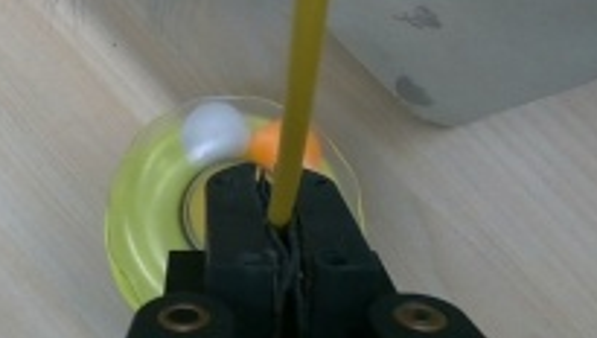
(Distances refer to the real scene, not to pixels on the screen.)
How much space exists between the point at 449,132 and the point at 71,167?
0.582 ft

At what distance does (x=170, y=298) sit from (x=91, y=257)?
21.8 centimetres

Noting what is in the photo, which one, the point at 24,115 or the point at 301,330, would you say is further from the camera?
the point at 24,115

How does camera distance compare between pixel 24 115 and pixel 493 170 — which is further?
pixel 493 170

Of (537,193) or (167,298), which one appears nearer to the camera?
(167,298)

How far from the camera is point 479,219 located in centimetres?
30.8

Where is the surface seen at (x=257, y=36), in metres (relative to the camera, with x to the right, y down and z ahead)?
(-0.020, -0.063, 0.300)

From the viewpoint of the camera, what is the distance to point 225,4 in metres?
0.299

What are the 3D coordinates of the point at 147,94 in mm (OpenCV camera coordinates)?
(-71, -35, 290)

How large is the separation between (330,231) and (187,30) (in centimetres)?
22.5

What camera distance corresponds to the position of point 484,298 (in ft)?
1.002

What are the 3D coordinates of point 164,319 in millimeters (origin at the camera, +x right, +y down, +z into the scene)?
(-16, 18, 73)

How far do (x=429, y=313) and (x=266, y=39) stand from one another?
240mm

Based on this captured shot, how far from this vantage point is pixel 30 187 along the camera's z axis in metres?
0.277

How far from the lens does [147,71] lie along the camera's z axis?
0.953 feet

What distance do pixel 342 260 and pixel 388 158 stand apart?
0.225 metres

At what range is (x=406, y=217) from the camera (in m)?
0.303

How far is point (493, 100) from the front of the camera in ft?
0.837

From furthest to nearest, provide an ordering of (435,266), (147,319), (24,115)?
(435,266), (24,115), (147,319)

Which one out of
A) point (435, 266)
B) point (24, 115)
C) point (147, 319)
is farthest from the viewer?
point (435, 266)

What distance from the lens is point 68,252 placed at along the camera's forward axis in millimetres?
277

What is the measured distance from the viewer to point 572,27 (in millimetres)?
186

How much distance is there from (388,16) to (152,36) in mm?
112
